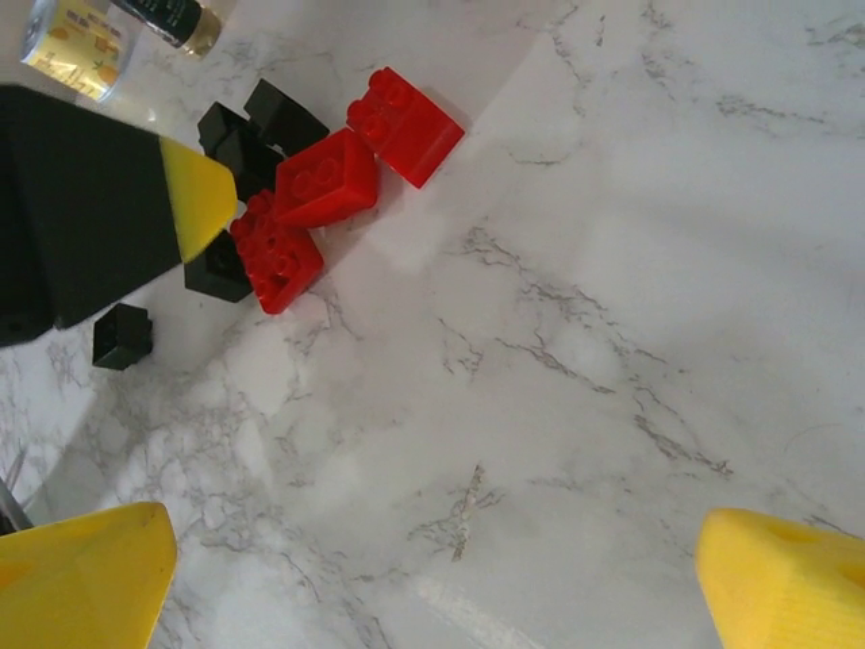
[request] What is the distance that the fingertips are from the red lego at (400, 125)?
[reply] 17.9 centimeters.
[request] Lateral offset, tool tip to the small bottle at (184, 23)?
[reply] Left 18.0 centimeters.
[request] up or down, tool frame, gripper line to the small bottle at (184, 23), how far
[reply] Up 11.3 centimeters.
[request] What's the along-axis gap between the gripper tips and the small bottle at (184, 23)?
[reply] 35.7 centimeters.
